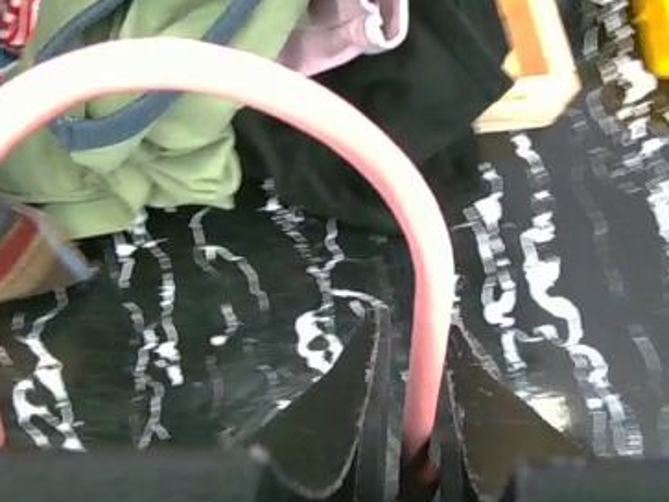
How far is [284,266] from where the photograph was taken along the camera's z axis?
487 mm

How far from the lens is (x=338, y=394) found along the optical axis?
0.101m

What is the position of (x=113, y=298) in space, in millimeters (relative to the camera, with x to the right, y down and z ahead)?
(-135, 29, 466)

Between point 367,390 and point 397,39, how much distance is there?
22.8cm

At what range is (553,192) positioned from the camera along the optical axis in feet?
1.749

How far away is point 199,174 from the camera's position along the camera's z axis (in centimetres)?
40.0

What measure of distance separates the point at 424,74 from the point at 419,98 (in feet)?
0.050

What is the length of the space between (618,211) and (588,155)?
0.050m

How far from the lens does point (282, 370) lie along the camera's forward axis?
464 mm

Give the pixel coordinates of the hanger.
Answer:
(187, 67)

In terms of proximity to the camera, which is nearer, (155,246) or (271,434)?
(271,434)

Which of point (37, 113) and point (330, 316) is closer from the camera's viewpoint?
point (37, 113)

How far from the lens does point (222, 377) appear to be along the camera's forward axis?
459 mm

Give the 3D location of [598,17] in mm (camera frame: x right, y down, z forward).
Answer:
(228, -202, 595)

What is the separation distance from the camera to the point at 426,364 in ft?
0.360

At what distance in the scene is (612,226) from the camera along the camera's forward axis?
0.531 m

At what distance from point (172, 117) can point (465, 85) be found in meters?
0.144

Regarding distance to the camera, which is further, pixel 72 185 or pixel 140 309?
pixel 140 309
